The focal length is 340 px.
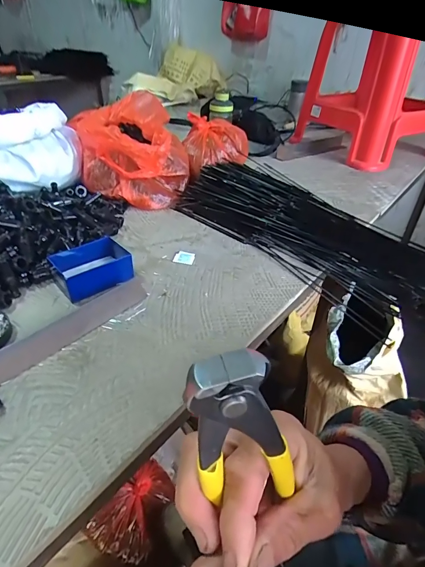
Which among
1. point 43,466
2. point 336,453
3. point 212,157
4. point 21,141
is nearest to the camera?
point 336,453

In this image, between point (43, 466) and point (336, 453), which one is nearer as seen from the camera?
point (336, 453)

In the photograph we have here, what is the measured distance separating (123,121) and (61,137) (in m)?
0.21

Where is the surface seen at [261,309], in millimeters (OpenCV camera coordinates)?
(75, 40, 514)

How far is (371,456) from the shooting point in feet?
0.84

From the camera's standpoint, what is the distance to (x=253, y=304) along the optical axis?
523 millimetres

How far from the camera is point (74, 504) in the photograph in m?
0.29

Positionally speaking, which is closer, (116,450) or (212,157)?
(116,450)

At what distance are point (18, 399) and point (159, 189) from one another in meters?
0.58

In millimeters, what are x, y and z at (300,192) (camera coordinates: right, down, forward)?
(194, -201, 752)

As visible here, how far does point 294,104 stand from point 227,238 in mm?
1258

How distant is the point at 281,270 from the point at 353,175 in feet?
1.92

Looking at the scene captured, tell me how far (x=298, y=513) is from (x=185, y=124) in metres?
1.61

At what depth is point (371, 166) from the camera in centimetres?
103.0

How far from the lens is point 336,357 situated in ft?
1.87

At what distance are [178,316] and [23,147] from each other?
53.3 cm

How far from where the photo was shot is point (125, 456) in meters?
0.33

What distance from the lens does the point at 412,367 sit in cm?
153.8

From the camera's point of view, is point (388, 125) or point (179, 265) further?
point (388, 125)

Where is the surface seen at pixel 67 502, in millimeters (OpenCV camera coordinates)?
(-127, 191, 296)

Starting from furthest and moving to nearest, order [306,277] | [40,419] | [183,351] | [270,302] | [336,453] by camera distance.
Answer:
[306,277] > [270,302] > [183,351] > [40,419] > [336,453]

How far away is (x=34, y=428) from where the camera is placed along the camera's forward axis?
0.35 m

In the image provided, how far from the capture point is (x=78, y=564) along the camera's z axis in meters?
0.80
